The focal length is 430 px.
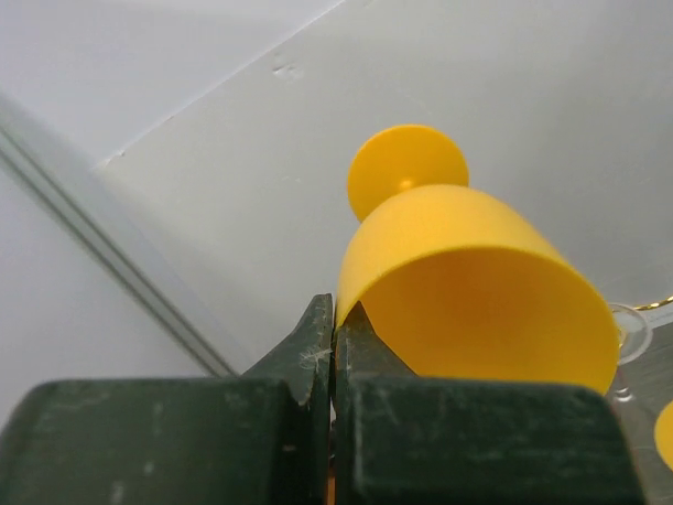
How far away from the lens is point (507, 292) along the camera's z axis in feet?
0.543

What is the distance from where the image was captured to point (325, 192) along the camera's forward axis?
1.895ft

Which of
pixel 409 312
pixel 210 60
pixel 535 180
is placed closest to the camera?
pixel 409 312

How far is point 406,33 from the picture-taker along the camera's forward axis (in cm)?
48.1

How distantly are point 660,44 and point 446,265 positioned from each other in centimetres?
47.4

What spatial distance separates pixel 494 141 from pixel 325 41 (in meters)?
0.234

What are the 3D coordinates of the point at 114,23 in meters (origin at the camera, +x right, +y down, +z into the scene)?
(-0.256, -0.263, 0.496)

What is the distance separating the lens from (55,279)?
0.555 m

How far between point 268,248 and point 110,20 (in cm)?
33.2

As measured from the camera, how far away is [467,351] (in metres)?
0.169

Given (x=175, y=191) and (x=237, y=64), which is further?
(x=175, y=191)

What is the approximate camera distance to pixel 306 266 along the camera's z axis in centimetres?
63.6

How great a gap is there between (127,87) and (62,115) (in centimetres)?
10.0

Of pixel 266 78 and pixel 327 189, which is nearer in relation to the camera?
pixel 266 78

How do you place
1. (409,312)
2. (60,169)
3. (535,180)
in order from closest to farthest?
(409,312) → (535,180) → (60,169)

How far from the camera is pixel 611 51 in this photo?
0.472 metres

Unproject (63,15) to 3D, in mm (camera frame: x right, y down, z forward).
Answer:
(-313, -271, 495)

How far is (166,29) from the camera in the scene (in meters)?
0.495

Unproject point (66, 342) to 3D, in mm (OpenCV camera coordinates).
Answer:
(-334, 111, 530)

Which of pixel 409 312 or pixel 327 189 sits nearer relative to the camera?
pixel 409 312

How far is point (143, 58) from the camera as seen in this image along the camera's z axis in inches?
20.18

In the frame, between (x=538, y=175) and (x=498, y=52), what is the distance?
0.161m

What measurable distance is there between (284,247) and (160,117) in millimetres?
234
